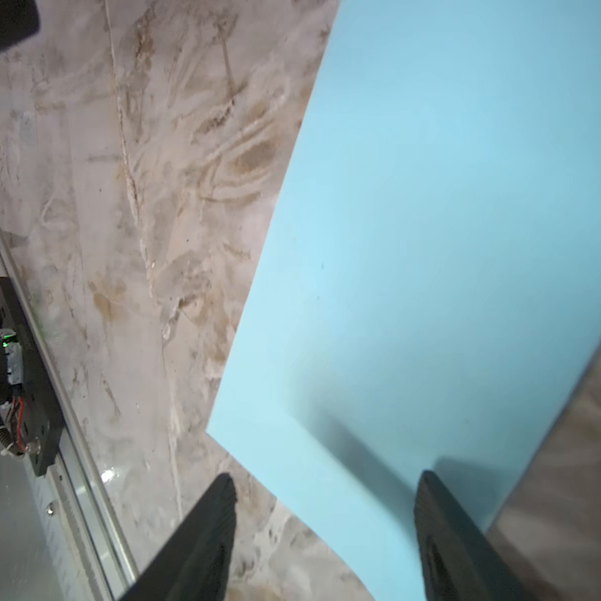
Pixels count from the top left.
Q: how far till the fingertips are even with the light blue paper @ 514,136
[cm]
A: 2.8 centimetres or so.
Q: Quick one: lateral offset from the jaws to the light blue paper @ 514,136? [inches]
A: Maybe 1.9 inches to the right.
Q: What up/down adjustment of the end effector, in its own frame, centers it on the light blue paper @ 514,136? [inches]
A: Move the gripper 3.3 inches up.
